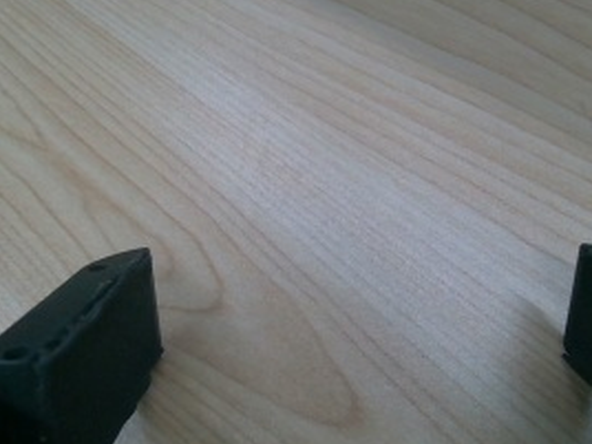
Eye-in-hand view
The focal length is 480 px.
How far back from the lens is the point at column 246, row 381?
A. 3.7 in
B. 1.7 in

A

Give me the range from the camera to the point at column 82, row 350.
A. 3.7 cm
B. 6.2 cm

B

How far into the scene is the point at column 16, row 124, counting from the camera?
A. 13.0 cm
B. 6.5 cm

A

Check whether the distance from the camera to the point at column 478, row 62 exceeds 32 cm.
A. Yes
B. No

B

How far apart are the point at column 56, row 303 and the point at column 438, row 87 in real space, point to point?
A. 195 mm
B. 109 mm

B

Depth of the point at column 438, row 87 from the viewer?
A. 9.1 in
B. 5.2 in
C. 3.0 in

B

